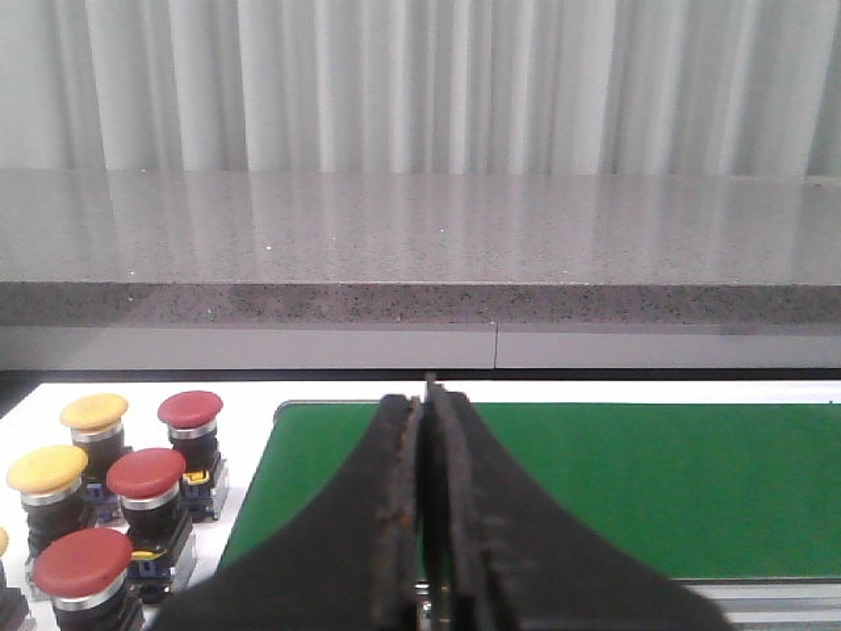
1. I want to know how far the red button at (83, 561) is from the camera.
Estimated at 279 mm.
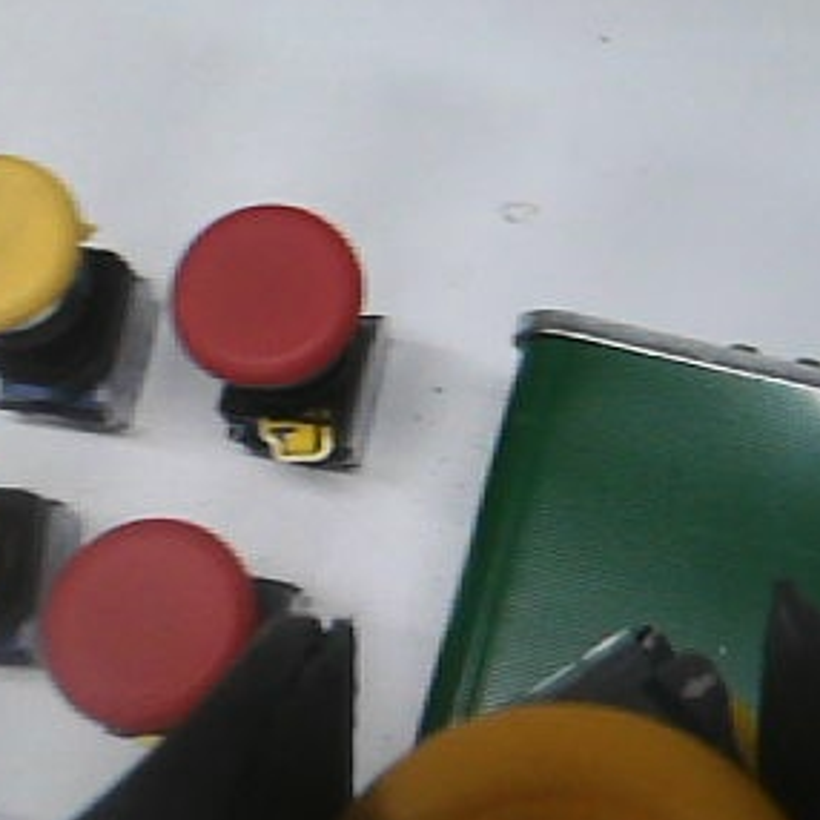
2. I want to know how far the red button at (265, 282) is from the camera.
Estimated at 276 mm.
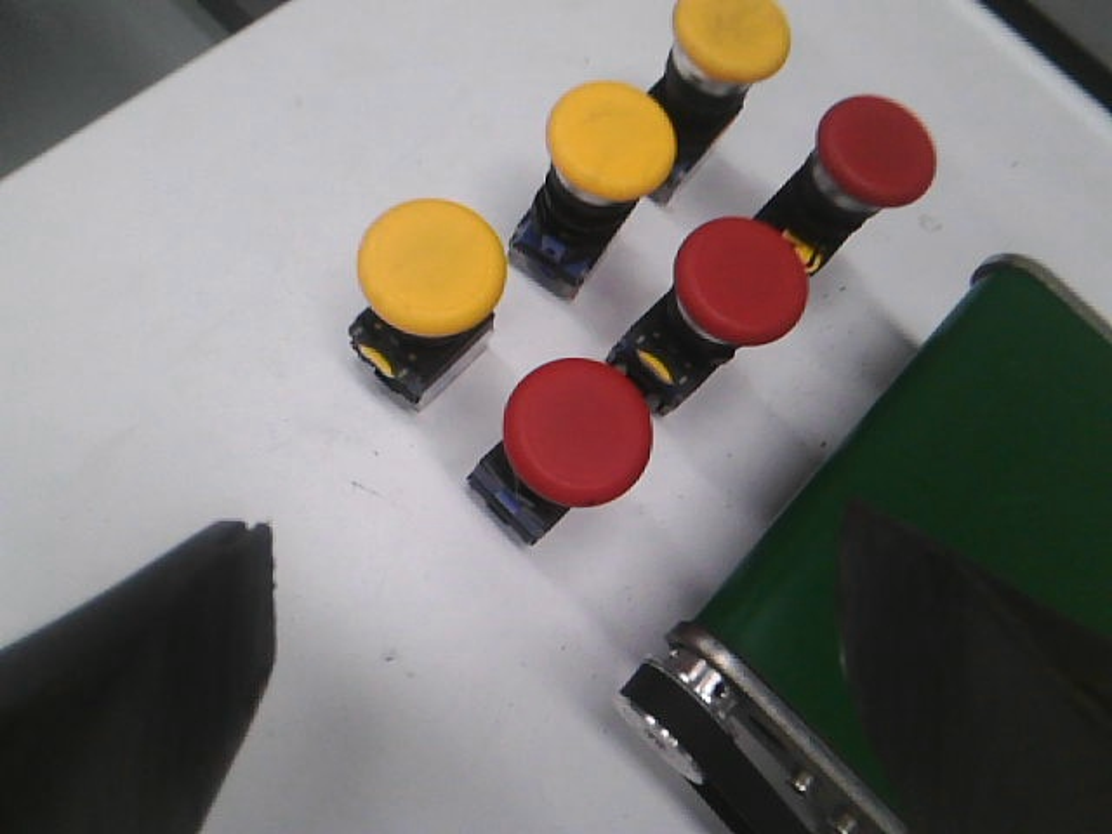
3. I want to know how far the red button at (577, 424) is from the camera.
Estimated at 212 mm.
